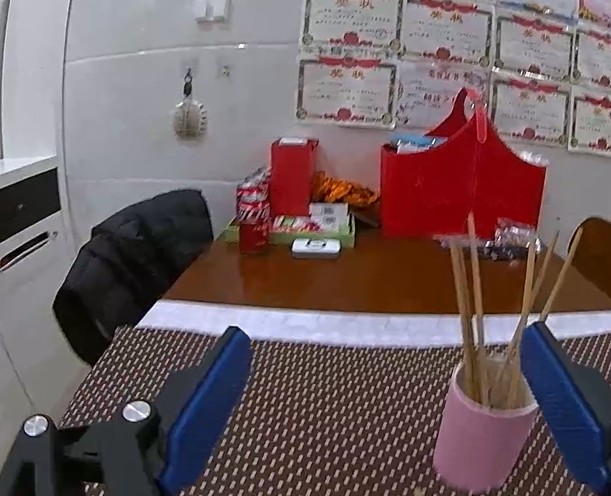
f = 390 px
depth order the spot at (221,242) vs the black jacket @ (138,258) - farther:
spot at (221,242)
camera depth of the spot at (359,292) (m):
0.657
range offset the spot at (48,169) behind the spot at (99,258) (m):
0.476
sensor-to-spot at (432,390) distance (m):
0.420
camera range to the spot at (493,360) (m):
0.308
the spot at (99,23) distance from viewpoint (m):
0.977
